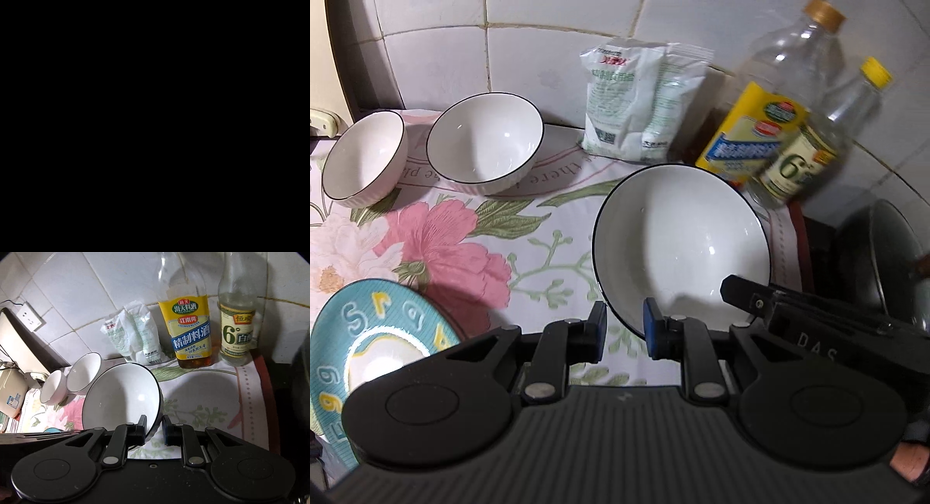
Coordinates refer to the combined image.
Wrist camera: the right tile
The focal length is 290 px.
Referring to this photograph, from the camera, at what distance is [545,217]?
0.924ft

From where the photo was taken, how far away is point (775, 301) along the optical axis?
11.7cm

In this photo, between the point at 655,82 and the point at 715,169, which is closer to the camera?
the point at 655,82

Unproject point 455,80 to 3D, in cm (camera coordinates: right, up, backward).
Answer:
(-20.1, 19.2, -26.9)

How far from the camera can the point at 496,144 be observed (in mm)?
287

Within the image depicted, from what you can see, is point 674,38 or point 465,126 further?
point 465,126

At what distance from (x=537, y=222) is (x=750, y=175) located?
0.244 metres

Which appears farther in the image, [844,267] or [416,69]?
[844,267]

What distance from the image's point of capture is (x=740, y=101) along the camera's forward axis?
0.225m

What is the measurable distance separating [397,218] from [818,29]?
44.0 centimetres

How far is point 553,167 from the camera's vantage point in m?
0.307

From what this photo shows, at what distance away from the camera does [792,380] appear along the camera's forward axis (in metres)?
0.057

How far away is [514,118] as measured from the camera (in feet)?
0.885

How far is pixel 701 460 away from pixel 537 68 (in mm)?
335

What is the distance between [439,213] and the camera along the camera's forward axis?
0.255 metres

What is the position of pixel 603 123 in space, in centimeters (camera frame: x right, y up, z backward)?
(-1.8, 11.5, -27.1)

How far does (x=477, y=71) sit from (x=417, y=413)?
1.121 ft
